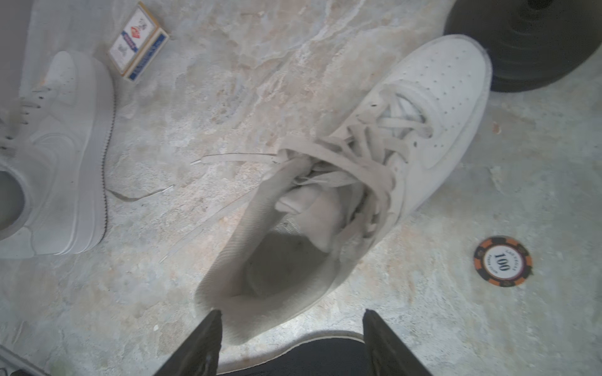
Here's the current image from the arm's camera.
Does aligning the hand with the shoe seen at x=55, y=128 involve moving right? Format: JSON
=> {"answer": false}
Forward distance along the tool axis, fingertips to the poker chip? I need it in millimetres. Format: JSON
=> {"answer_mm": 83}
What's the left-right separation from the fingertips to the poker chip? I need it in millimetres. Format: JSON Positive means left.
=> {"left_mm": -185}
